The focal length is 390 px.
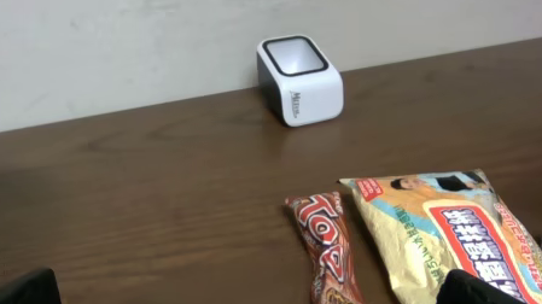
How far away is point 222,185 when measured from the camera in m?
0.420

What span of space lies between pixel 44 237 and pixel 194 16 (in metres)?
0.366

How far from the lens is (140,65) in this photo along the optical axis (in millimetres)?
575

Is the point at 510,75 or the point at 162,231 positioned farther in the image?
the point at 510,75

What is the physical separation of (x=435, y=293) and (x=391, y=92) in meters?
0.414

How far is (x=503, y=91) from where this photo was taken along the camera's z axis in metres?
0.606

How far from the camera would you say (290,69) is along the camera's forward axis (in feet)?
1.711

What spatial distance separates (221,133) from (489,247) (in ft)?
1.109

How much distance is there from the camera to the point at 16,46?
1.660ft

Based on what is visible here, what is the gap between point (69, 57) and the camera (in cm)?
53.6

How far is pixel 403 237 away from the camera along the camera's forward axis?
292 millimetres

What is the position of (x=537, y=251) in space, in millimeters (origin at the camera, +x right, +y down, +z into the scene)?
(189, 71, 288)

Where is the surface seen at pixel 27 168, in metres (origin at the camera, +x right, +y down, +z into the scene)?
(-0.301, 0.020, 0.462)

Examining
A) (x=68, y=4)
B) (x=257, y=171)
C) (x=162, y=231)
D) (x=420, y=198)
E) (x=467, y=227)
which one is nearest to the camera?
(x=467, y=227)

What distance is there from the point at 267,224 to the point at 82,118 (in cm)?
37.2

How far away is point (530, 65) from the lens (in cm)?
68.9

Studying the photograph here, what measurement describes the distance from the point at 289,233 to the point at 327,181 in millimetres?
90

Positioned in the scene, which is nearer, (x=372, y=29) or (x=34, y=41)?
(x=34, y=41)

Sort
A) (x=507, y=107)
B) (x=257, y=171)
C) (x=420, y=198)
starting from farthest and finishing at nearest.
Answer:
(x=507, y=107), (x=257, y=171), (x=420, y=198)

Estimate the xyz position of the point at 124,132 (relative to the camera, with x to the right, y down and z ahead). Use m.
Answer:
(-0.204, -0.028, 0.534)

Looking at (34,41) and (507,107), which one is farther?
(507,107)

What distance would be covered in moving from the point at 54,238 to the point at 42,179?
0.119 metres

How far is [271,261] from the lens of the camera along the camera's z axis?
327mm
